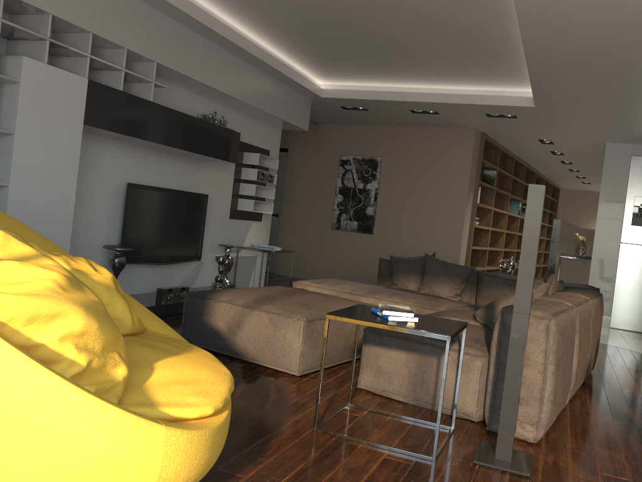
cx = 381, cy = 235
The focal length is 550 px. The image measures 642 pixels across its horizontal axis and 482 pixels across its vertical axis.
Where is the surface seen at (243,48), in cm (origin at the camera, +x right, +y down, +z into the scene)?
(-130, -176, 519)

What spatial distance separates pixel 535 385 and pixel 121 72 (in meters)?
3.63

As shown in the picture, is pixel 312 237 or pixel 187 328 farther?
pixel 312 237

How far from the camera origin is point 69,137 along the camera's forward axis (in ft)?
12.4

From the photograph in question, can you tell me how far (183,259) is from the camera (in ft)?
17.8

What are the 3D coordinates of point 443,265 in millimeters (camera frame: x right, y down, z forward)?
(571, 279, 5093)

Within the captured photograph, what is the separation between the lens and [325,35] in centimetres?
510

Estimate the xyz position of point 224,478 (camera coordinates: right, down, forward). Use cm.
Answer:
(-59, 90, 205)

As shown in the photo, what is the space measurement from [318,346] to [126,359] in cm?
187

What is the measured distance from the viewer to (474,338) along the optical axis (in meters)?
3.19

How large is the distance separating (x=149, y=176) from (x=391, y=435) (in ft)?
11.7

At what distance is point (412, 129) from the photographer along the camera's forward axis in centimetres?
810

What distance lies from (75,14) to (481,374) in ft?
11.5

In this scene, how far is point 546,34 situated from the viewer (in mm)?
3948

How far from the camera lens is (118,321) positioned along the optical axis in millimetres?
2156

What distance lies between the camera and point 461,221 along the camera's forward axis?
25.2 feet

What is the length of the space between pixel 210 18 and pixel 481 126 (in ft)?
13.0

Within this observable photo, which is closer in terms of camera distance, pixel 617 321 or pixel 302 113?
pixel 302 113

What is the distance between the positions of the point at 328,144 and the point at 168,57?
14.1 ft

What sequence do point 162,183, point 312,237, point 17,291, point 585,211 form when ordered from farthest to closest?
point 585,211 → point 312,237 → point 162,183 → point 17,291

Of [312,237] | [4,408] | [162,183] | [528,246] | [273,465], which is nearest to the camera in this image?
[4,408]

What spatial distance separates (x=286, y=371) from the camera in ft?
11.2

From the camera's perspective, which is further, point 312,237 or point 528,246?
point 312,237
